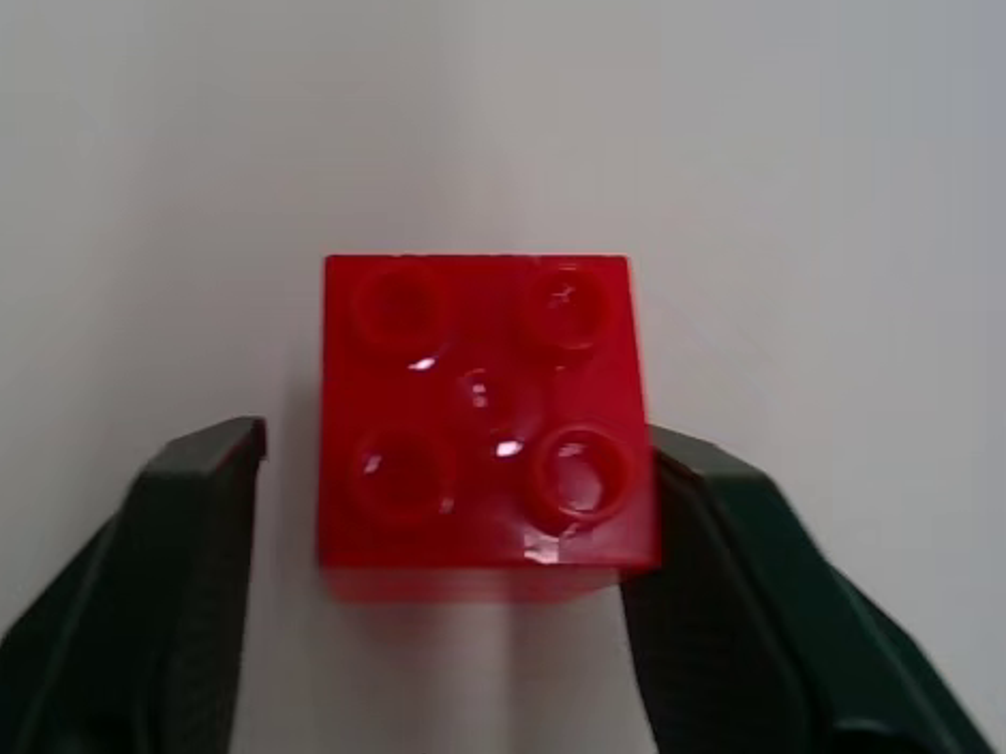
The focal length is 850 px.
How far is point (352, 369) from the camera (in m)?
0.082
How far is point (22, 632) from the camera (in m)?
0.067
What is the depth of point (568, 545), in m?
0.077
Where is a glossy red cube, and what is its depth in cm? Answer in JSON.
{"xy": [486, 420], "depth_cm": 8.0}
